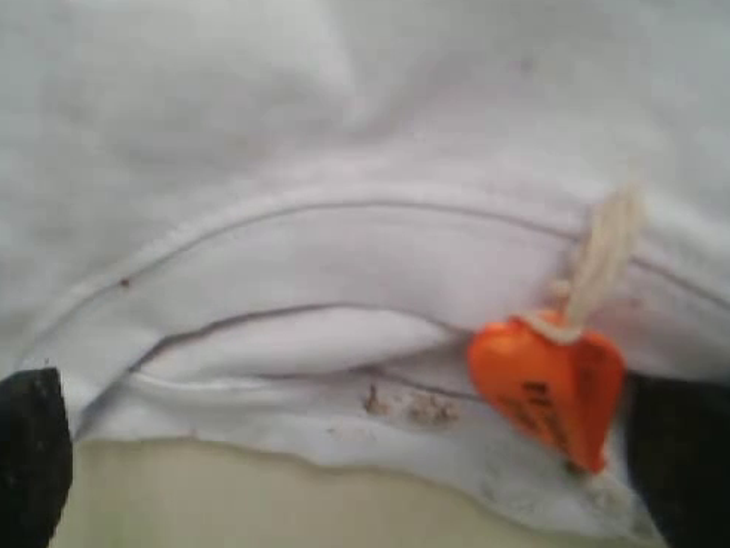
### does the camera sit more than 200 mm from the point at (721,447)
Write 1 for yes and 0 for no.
0

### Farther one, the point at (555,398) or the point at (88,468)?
Looking at the point at (555,398) and the point at (88,468), the one further back is the point at (88,468).

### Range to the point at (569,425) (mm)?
The point at (569,425) has a depth from the camera of 104 mm.

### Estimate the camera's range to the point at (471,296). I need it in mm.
Measured from the camera, the point at (471,296) is 107 mm away.

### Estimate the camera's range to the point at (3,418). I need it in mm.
The camera sees the point at (3,418) at a depth of 99 mm.

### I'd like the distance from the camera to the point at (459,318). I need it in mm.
The image puts the point at (459,318) at a depth of 108 mm.

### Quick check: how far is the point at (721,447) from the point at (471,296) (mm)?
A string stretched from the point at (721,447) to the point at (471,296) would measure 37 mm.

